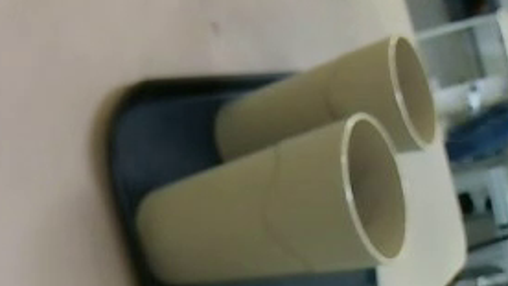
The cup near [315, 202] is approximately 0.07 metres in width.
A ruler laid along the cup near [315, 202] would read about 0.17 metres.
